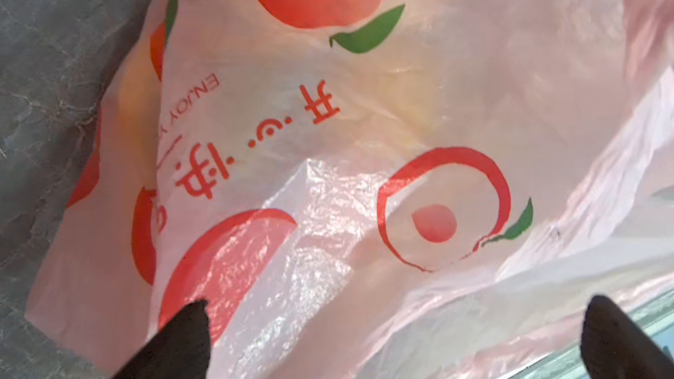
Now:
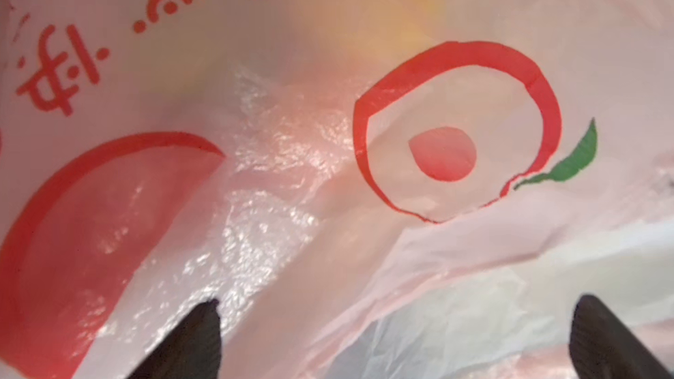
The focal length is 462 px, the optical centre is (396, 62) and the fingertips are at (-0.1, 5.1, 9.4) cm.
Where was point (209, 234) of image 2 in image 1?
[283, 279]
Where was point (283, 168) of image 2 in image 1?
[332, 233]
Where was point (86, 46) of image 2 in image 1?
[219, 156]
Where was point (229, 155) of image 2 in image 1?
[300, 225]
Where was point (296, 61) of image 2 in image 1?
[343, 163]
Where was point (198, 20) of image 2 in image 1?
[286, 139]
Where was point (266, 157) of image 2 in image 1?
[321, 225]
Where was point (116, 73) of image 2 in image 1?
[237, 172]
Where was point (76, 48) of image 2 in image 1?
[213, 157]
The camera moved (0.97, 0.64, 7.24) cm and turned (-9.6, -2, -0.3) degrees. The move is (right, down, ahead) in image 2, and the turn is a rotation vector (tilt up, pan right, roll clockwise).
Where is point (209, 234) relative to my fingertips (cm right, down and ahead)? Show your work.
In image 1: (283, 279)
Lens distortion: small
With the camera's turn undone = (283, 279) rotated by (9.6, 2, 0.3) degrees = (305, 189)
Disparity in x = 305 - 209 = 96 px
Pixels from centre = 305 - 396 = -91 px
Depth = (focal length × move right - pixels from centre × move ahead) / disparity = (462 × 0.97 - (-91) × 7.24) / 96 = (448.14 - (-658.84)) / 96 = 1106.98 / 96 = 11.5 cm
Right of the camera ≈ -4.7 cm
Down from the camera ≈ 4.0 cm
From the fingertips = (right, down, depth) - fingertips = (-4.7, 4.0, 11.5) - (-0.1, 5.1, 9.4) = (-4.6, -1.1, 2.1) cm
If I closed now, would that point be between the fingertips? no
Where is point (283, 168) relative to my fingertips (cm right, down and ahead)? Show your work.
In image 1: (332, 233)
Lens distortion: small
With the camera's turn undone = (332, 233) rotated by (9.6, 2, 0.3) degrees = (350, 149)
Disparity in x = 350 - 283 = 67 px
Pixels from centre = 350 - 396 = -46 px
Depth = (focal length × move right - pixels from centre × move ahead) / disparity = (462 × 0.97 - (-46) × 7.24) / 67 = (448.14 - (-333.04)) / 67 = 781.18 / 67 = 11.7 cm
Right of the camera ≈ -2.9 cm
Down from the camera ≈ 2.5 cm
From the fingertips = (right, down, depth) - fingertips = (-2.9, 2.5, 11.7) - (-0.1, 5.1, 9.4) = (-2.8, -2.6, 2.3) cm
If I closed now, would that point be between the fingertips? no
